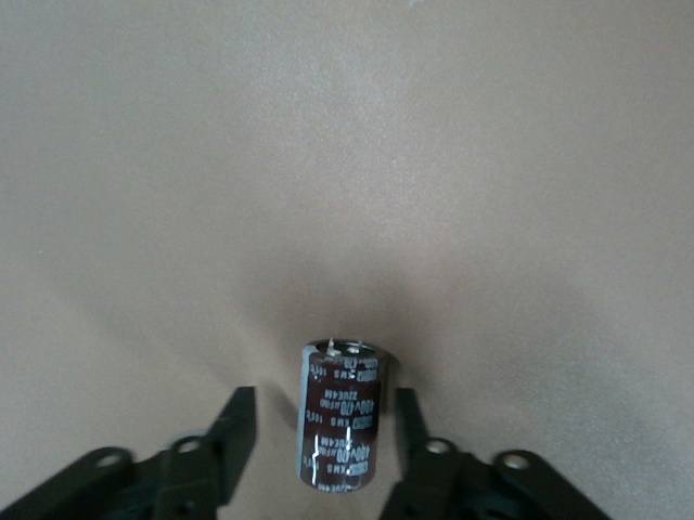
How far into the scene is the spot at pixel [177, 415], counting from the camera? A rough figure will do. 18 centimeters.
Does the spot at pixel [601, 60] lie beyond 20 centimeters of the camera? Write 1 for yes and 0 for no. 0
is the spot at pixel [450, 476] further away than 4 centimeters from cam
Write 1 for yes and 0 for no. 1
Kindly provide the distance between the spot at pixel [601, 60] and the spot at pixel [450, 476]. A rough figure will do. 15 centimeters.
